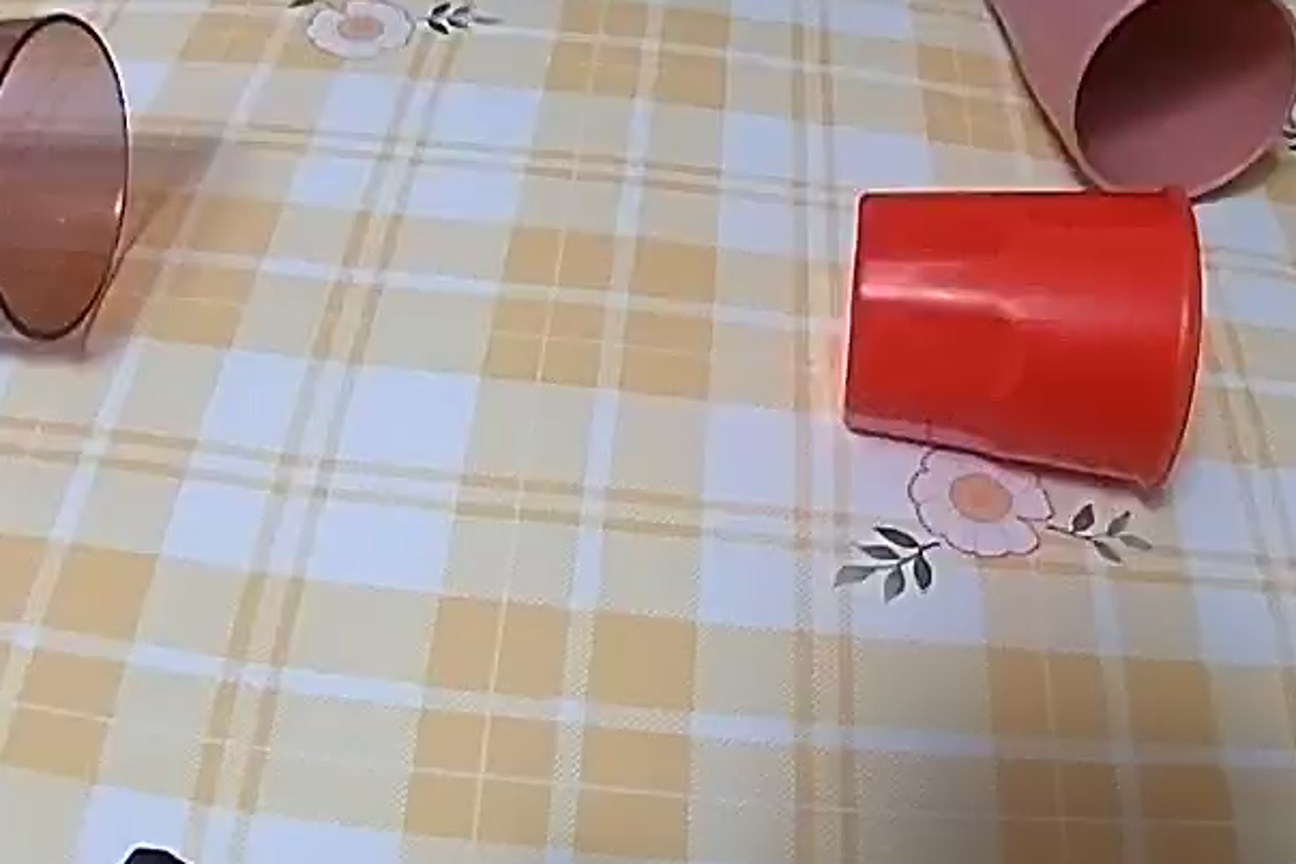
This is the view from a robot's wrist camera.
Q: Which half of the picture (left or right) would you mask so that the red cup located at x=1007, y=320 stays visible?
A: left
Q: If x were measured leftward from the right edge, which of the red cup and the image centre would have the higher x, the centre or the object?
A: the centre
